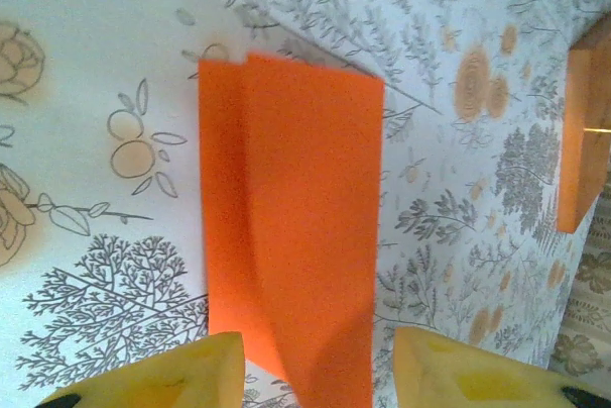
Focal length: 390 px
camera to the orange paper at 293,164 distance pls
0.148m.
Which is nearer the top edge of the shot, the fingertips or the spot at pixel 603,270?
The spot at pixel 603,270.
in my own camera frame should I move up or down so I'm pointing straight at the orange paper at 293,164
Up.
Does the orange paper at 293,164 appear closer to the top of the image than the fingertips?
Yes.
